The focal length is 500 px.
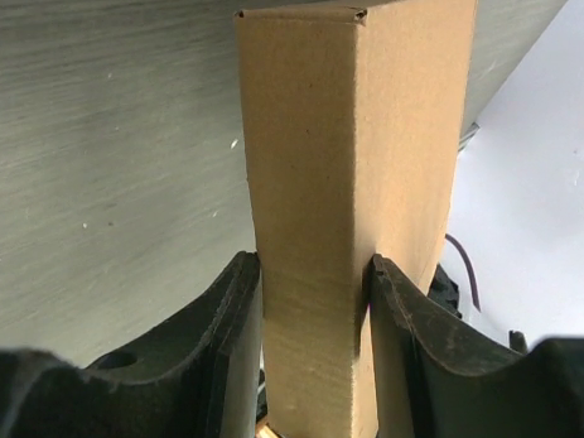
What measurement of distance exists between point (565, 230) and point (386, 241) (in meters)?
0.678

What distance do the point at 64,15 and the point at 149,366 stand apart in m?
0.130

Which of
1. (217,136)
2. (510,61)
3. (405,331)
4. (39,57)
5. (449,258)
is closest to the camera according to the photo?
(405,331)

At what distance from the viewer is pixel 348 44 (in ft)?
0.314

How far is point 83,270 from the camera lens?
24.4 centimetres

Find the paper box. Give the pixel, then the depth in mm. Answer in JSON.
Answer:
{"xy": [351, 142], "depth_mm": 105}

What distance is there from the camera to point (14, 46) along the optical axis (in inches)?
5.20

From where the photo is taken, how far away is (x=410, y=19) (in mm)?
132

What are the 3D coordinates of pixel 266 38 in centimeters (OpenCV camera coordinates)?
(-0.5, -3.8, 10.4)

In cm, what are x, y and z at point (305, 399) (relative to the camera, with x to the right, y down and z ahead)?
(0.4, 5.4, 15.1)

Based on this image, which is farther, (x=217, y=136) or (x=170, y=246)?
(x=170, y=246)

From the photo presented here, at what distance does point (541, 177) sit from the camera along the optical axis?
0.701 metres

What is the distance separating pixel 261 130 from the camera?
4.57 inches

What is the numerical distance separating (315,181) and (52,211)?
125 millimetres

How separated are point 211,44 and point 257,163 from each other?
8.4cm

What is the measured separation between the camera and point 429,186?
0.226 metres

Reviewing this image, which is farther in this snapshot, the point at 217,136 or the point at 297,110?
the point at 217,136

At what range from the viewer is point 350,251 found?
12.0 centimetres
